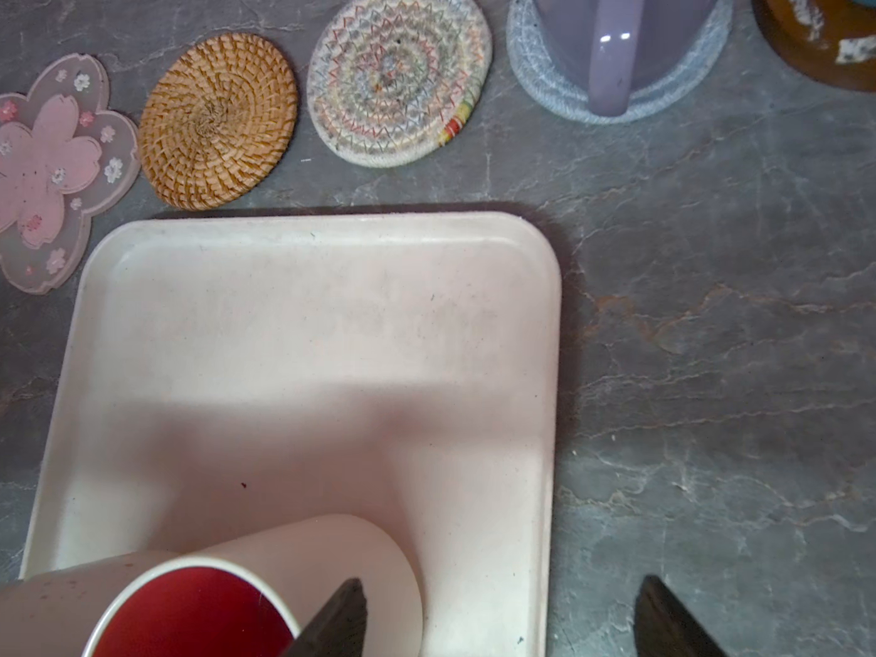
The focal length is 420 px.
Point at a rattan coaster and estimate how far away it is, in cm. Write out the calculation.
Position in the image: (220, 113)
Edge pixels: (153, 186), (283, 56)
Size in the image = √((283 - 153)² + (186 - 56)²) = 184 px
Real size ≈ 10.6 cm
Distance = focal length · real size / size in the image = 420 · 10.6 / 184 = 24.2 cm
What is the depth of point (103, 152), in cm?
26.7
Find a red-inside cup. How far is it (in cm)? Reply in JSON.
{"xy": [195, 635], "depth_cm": 15.7}
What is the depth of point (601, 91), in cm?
14.8
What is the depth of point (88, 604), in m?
0.154
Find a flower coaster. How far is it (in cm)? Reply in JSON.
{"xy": [48, 170], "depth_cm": 27.4}
